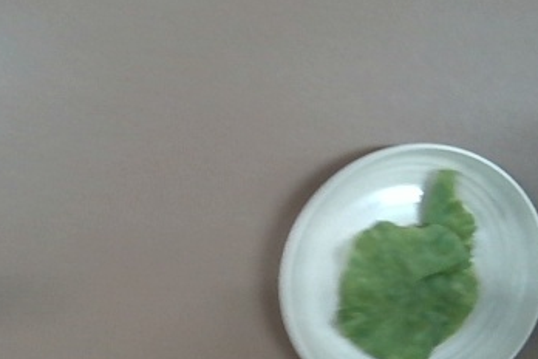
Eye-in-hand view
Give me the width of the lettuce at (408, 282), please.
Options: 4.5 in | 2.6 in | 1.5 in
4.5 in

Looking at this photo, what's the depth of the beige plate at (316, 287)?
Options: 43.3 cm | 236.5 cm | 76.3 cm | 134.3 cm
43.3 cm

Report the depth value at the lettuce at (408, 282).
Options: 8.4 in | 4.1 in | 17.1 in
17.1 in

